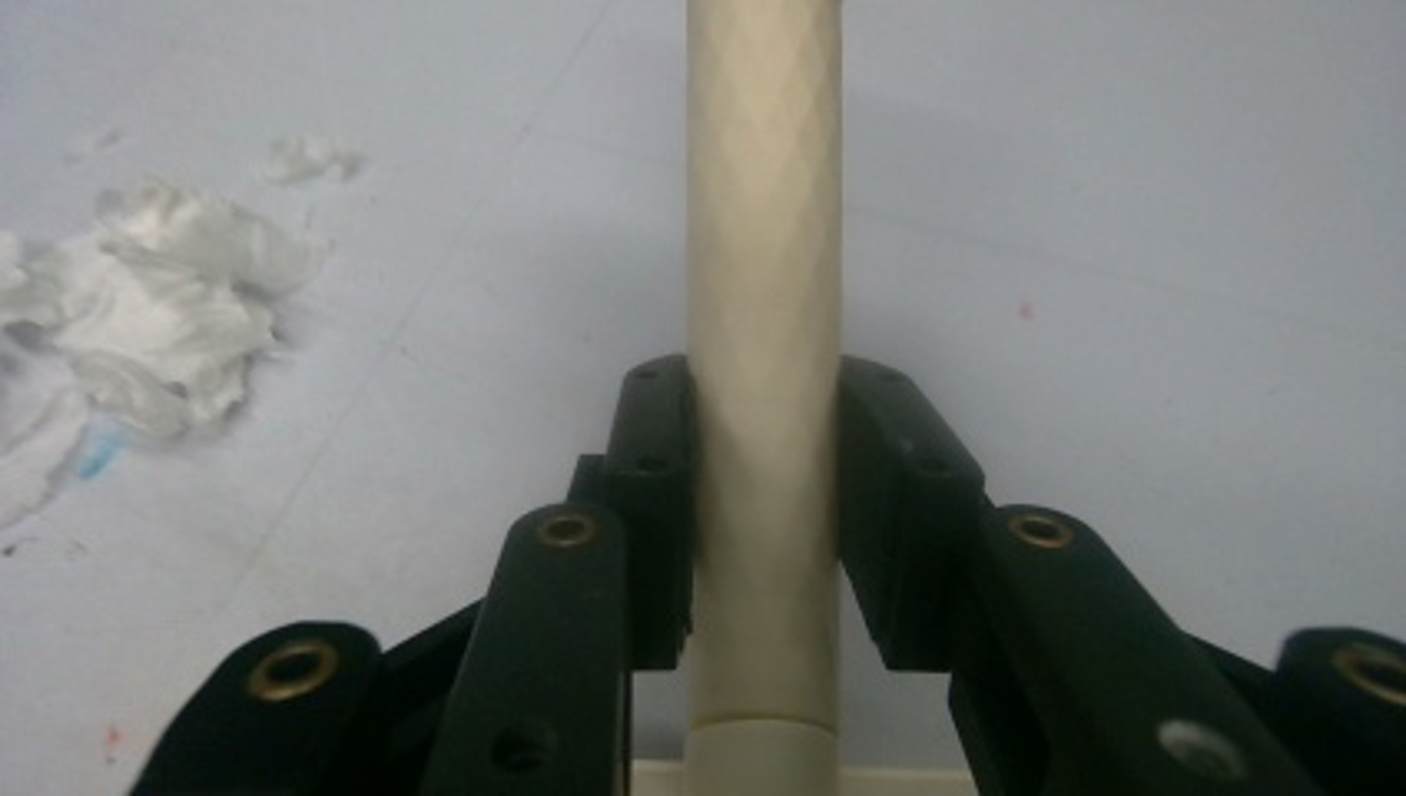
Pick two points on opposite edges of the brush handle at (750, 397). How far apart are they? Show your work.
Actual span ≈ 1.8 cm
Edges: (699, 397), (835, 398)
Apparent span = √((835 - 699)² + (398 - 397)²) = 136 px
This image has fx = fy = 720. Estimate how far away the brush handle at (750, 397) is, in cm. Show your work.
Depth = focal length · actual span / apparent span = 720 · 1.8 / 136 = 9.5 cm
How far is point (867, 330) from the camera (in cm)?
16.2
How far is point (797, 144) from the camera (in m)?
0.094
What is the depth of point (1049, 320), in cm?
16.1
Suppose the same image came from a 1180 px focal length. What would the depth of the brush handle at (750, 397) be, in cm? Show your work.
Depth = focal length · actual span / apparent span = 1180 · 1.8 / 136 = 15.6 cm
